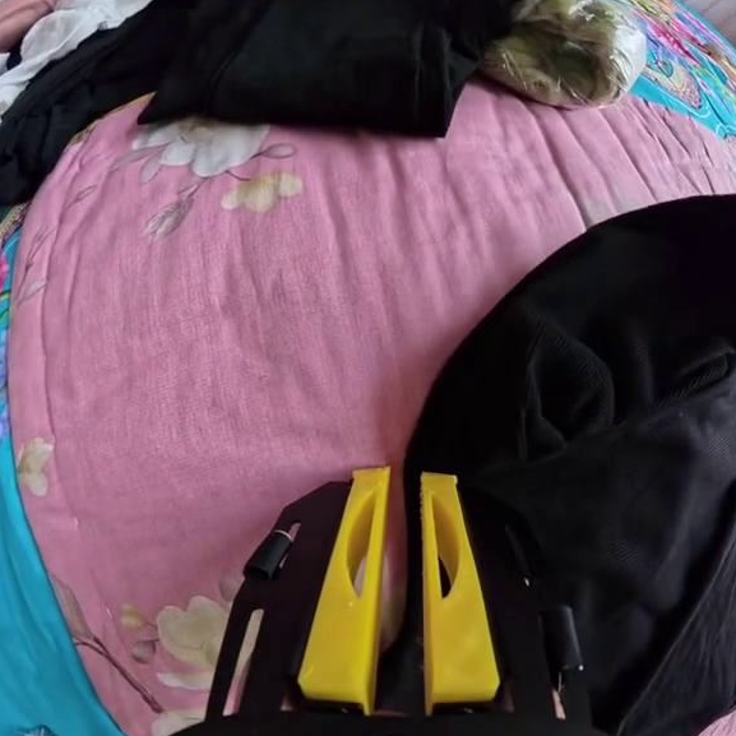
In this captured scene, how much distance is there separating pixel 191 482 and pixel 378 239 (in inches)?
7.08

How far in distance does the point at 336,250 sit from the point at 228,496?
15.5 centimetres

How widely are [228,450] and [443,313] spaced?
0.479ft

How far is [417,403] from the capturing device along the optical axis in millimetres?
200

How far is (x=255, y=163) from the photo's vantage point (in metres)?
0.235

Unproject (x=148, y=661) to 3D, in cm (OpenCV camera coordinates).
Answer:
(-15.4, 17.5, 15.6)

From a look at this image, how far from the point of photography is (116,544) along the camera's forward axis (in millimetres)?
172

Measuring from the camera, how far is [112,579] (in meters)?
0.167

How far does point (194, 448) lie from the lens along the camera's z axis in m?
0.187

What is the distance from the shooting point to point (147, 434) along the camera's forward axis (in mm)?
187

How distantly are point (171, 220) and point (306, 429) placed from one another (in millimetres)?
171

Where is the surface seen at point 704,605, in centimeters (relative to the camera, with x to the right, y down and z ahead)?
(29.9, 18.5, 17.3)

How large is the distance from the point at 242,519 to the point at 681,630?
0.348 m

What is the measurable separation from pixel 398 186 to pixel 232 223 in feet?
0.357

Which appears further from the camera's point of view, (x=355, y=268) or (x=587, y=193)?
(x=587, y=193)

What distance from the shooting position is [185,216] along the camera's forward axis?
0.221m

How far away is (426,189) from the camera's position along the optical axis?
0.236 metres

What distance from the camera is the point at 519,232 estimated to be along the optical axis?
23.6 centimetres

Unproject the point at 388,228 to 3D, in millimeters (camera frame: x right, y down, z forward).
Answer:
(11, -89, 226)

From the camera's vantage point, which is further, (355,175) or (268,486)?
(355,175)

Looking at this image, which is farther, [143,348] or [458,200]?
[458,200]
